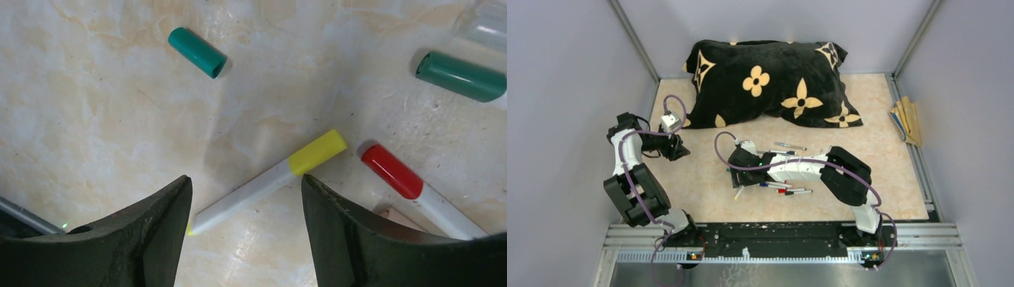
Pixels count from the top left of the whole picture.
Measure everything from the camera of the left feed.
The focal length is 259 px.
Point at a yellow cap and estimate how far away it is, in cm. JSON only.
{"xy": [318, 152], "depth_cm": 13.7}
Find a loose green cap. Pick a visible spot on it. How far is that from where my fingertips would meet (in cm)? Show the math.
Where the fingertips would meet: at (246, 181), depth ≈ 14.9 cm
Loose green cap: at (197, 52), depth ≈ 13.4 cm
Ahead = object depth − fingertip depth = 13.4 − 14.9 = -1.5 cm
Right of the fingertips ≈ -2.5 cm
Down from the fingertips ≈ -6.9 cm
Total distance = √(ahead² + right² + down²) = √((-1.5)² + (-2.5)² + (-6.9)²) = 7.5 cm
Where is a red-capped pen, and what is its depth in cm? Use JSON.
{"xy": [392, 171], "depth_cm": 12.7}
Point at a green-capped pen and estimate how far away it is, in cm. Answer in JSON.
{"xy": [460, 75], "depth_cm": 10.5}
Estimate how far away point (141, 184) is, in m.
0.19
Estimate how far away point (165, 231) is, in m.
0.10
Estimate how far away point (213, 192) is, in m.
0.17
